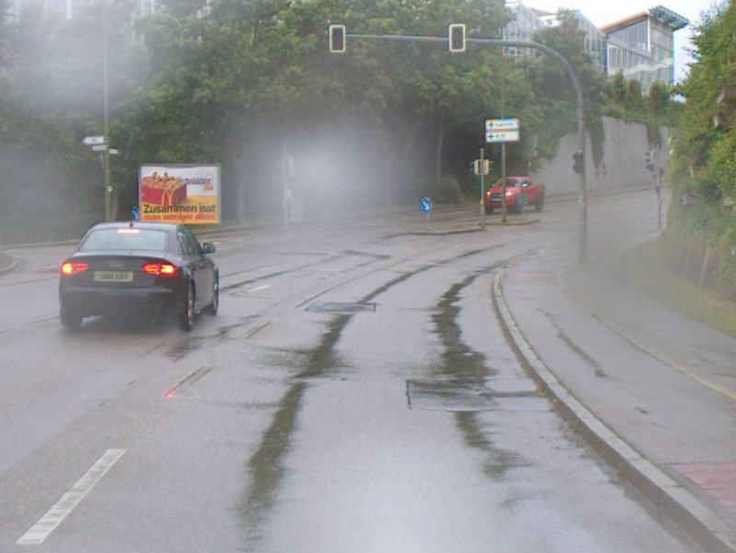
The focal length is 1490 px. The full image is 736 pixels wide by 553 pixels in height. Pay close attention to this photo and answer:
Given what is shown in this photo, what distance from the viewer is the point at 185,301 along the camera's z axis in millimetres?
19086

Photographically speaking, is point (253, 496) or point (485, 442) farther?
point (485, 442)

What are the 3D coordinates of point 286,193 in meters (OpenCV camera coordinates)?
(-3.79, -3.65, 68.96)

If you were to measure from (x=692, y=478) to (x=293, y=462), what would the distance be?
2487mm

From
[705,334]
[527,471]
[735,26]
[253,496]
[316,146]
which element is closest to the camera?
[253,496]

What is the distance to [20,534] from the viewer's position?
7173mm

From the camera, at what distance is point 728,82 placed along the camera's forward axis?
34.2m

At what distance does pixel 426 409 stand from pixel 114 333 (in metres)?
7.73

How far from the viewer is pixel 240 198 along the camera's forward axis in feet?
231

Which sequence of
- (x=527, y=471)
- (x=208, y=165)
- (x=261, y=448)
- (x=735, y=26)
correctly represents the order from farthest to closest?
(x=208, y=165) → (x=735, y=26) → (x=261, y=448) → (x=527, y=471)

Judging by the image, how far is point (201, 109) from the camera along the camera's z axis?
225ft

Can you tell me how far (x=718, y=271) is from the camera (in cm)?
2466

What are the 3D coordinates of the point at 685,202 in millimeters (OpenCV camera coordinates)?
(7540, -1695, 35688)

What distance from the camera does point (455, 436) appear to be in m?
10.9

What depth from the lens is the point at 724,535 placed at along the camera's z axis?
7236 millimetres

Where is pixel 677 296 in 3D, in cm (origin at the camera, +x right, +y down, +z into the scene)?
(504, 31, 2452)

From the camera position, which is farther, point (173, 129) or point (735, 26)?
point (173, 129)

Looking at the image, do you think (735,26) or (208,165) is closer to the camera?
(735,26)

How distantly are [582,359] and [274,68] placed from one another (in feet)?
184

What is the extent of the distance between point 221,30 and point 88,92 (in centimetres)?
660

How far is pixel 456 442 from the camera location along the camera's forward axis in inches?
418

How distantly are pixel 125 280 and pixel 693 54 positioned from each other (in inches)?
875

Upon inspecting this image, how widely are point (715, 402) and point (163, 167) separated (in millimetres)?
57962
